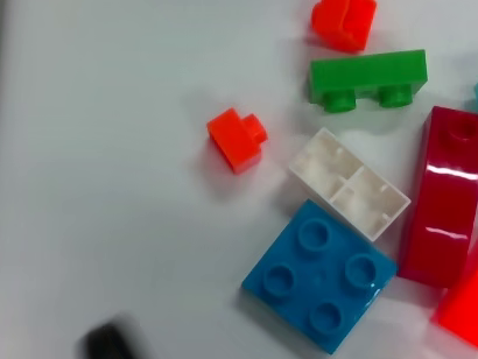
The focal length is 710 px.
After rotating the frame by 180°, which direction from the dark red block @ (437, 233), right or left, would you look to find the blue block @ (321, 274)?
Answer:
Right
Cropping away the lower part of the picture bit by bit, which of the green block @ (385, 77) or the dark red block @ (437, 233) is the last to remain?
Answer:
The green block
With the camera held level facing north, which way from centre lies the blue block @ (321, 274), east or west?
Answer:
East
